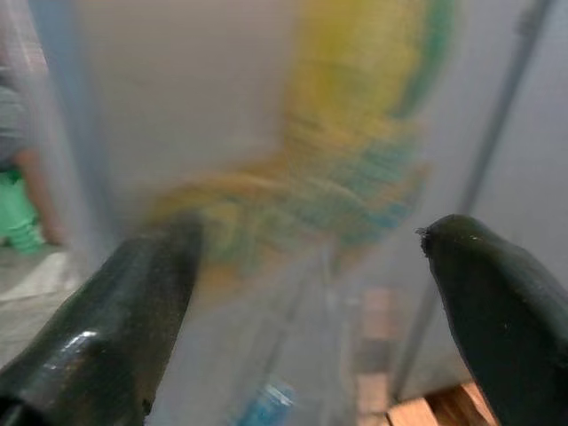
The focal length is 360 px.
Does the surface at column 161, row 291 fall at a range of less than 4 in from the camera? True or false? True
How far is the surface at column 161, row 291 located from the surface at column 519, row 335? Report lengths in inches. 2.6 in
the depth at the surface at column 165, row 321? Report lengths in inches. 2.9 in
